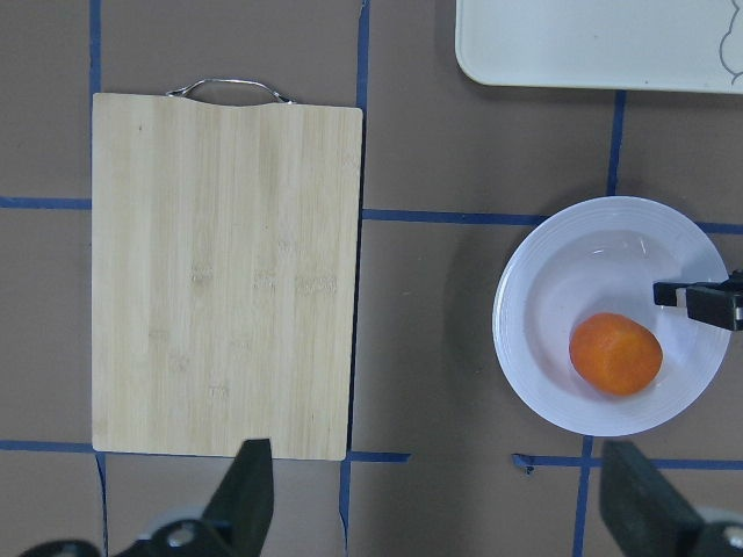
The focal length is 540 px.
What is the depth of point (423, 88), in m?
0.493
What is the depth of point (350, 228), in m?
0.499
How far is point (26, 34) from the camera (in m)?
0.480
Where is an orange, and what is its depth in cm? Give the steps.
Location: (615, 353)
Opposite edges: (594, 387), (634, 321)
Span in the image = sqrt((634 - 594)^2 + (387 - 321)^2) = 77 px
Physical span: about 6.7 cm
Distance from the camera = focal length * physical span / span in the image = 540 * 6.7 / 77 = 47.0 cm
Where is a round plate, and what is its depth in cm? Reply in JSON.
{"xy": [594, 258], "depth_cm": 50.3}
